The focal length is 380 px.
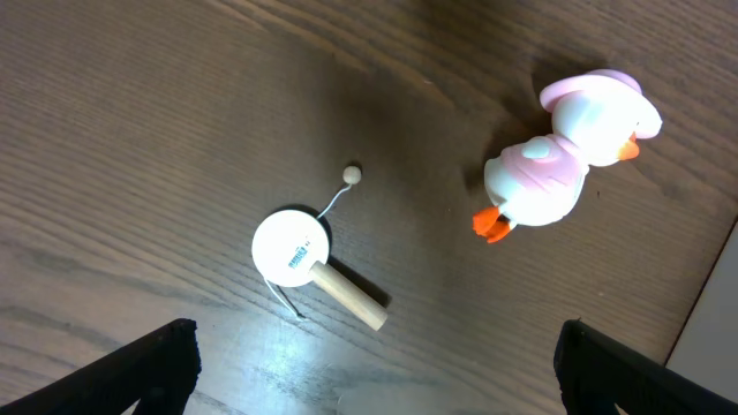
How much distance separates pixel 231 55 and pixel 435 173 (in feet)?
0.519

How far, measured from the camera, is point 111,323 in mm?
250

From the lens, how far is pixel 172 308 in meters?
0.252

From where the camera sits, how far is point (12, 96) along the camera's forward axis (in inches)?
9.56

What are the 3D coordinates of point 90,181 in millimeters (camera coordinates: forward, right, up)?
(247, -187, 18)

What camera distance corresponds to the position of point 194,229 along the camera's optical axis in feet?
0.823

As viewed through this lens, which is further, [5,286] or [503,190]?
[5,286]

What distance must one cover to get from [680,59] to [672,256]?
0.462 feet

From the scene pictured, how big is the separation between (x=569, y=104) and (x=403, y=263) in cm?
14.3

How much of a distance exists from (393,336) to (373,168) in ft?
0.382

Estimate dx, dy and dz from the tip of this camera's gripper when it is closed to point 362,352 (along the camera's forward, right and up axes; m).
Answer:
(0.164, -0.005, -0.066)

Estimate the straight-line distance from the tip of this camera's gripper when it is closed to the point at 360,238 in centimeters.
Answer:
16.2

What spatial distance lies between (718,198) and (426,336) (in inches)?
9.19

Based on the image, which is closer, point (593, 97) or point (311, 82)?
point (593, 97)

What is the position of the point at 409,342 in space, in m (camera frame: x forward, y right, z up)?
(0.260, 0.027, -0.094)

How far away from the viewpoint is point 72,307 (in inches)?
9.80

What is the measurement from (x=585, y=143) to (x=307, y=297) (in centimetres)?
19.8

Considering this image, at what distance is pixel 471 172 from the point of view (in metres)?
0.258

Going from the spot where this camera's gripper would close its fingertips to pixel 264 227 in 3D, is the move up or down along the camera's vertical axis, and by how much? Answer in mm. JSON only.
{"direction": "up", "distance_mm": 21}

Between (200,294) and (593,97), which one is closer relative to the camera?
(593,97)

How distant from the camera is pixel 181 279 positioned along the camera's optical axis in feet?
0.825

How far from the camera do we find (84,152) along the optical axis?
0.807 ft

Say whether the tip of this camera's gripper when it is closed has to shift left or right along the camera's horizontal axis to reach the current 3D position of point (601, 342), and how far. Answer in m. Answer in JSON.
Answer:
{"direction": "right", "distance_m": 0.049}

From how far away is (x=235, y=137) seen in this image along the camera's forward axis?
25.0 centimetres

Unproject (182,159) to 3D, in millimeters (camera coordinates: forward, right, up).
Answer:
(249, -126, 33)
